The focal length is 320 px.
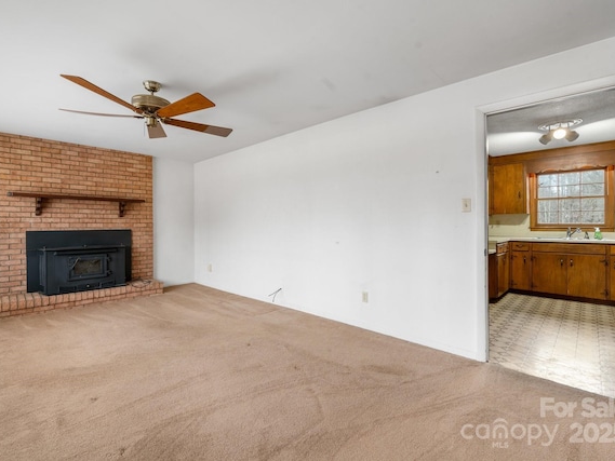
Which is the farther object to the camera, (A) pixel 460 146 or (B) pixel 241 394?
(A) pixel 460 146

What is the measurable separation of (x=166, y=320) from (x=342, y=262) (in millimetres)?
2133

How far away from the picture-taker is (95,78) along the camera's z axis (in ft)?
8.25

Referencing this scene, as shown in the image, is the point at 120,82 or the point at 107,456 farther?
the point at 120,82

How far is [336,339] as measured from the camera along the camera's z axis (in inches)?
121

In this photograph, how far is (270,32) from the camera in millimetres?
1978

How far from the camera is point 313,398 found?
2036mm

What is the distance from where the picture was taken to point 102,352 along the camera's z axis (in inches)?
109

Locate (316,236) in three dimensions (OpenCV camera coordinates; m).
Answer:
(0.10, 0.08, 3.84)

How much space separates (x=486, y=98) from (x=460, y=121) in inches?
9.3

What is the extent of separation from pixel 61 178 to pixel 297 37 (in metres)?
4.25

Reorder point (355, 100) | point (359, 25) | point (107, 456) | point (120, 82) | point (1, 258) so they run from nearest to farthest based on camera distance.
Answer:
point (107, 456) < point (359, 25) < point (120, 82) < point (355, 100) < point (1, 258)

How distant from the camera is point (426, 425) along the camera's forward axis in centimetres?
176

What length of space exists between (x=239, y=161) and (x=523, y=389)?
434cm

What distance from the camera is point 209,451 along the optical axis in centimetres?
157

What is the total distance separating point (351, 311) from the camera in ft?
11.4

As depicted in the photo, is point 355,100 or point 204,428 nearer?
point 204,428

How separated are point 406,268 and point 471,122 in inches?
53.9

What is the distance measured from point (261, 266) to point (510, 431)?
11.2 ft

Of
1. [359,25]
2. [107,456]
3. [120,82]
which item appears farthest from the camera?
[120,82]

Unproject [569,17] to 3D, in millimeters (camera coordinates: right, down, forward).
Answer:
(1507, -1227, 1840)

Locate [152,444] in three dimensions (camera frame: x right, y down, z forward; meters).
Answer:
(-0.79, 1.10, 1.63)

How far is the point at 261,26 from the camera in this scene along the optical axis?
191cm
